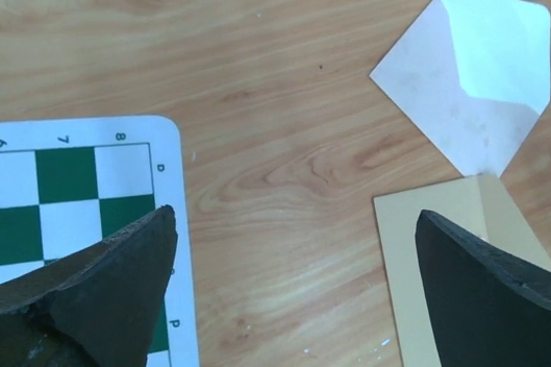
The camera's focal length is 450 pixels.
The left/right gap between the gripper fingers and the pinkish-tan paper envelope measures 0.153 m to the right.
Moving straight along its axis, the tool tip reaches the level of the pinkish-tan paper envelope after 0.255 m.
